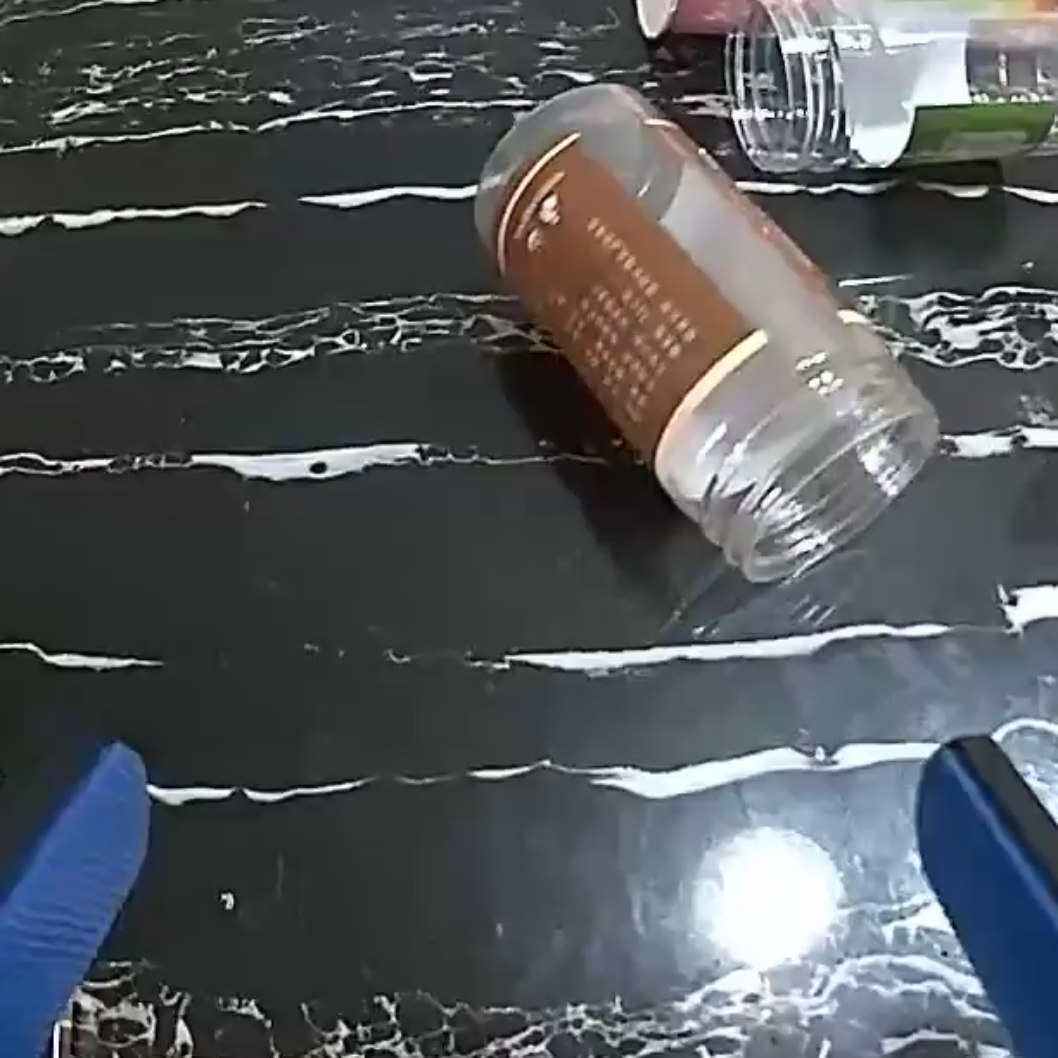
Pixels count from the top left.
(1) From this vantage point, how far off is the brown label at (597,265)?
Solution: 0.233 m.
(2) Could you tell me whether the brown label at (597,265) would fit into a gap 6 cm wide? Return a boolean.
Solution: True
